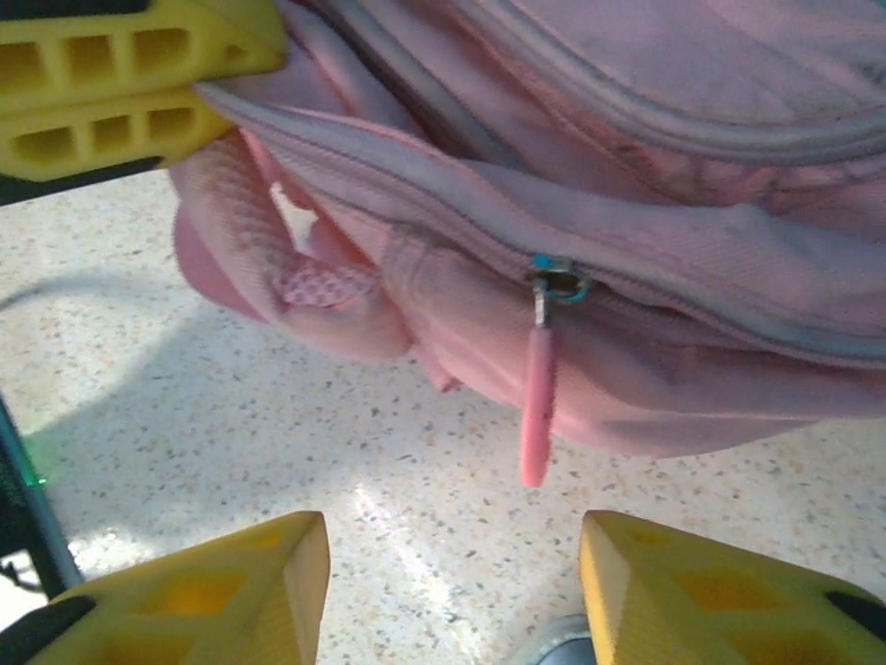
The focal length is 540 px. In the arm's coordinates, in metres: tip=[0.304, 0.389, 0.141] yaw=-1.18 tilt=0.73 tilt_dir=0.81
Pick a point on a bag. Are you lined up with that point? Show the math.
Bag: at (665, 250)
Spot straight below the gripper: (562, 486)
Error right in the picture ≈ 0.038 m
Error up in the picture ≈ 0.050 m
Picture right, in the arm's axes = (cos(yaw), sin(yaw)) = (cos(-1.18), sin(-1.18)) = (0.381, -0.925)
Picture up, in the arm's axes = (-sin(yaw), cos(yaw)) = (0.925, 0.381)
Move = error right · picture right + error up · picture up = 0.038 · (0.381, -0.925) + 0.050 · (0.925, 0.381) = (0.061, -0.016) m
New position = tip + move = (0.304, 0.389) + (0.061, -0.016) = (0.365, 0.373) m
Length of the move = √(0.061² + (-0.016)²) = 0.063 m
Lined up (within 0.02 m)? 0.063 ≥ 0.02, so no
